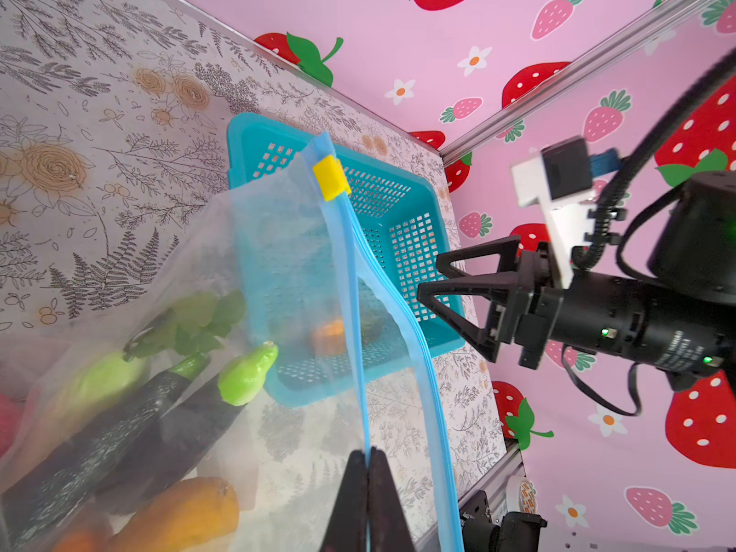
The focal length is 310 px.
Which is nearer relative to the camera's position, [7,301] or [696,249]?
[696,249]

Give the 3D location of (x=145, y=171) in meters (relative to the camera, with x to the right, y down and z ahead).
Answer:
(-0.232, -0.101, 0.326)

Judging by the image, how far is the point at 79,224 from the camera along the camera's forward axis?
0.908 feet

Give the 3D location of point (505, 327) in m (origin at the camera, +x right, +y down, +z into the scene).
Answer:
(0.100, 0.036, 0.223)

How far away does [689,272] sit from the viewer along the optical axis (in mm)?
187

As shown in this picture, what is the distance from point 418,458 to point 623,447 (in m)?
0.446

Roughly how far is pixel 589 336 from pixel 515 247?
0.304 ft

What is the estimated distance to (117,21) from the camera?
1.139 ft

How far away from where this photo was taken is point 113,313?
276mm

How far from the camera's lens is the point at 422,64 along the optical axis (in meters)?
0.606

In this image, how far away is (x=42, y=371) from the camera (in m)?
0.236

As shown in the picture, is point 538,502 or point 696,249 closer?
point 696,249

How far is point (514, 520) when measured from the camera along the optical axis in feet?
1.455

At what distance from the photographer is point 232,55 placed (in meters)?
0.443

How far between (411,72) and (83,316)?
2.058ft

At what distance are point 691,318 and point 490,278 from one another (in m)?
0.129

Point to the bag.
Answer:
[246,224]

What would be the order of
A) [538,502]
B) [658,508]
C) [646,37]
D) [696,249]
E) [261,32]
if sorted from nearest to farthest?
[696,249] < [261,32] < [658,508] < [646,37] < [538,502]
